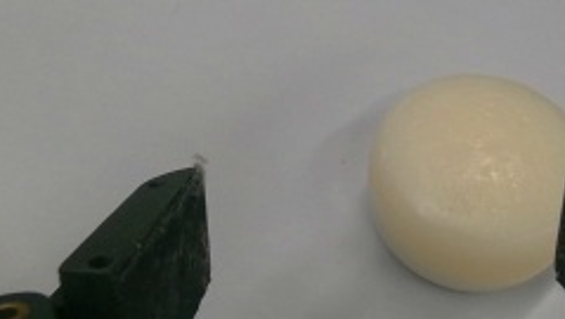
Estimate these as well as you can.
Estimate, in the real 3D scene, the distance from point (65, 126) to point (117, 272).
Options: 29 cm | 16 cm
16 cm
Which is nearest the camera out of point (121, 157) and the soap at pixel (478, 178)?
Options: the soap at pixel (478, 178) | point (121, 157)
the soap at pixel (478, 178)
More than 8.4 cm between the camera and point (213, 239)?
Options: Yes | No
Yes
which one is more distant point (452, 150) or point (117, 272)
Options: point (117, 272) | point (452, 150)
point (452, 150)
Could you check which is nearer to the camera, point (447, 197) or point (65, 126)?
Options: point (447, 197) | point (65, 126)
point (447, 197)
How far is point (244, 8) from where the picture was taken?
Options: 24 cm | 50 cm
24 cm
